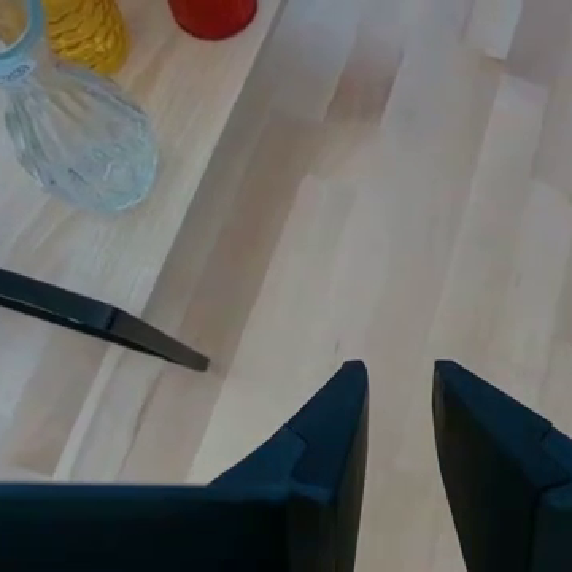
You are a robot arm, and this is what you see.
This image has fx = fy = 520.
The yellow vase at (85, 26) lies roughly 0.262 metres from the fingertips.
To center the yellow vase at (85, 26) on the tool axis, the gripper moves 0.147 metres left and 0.094 metres up.
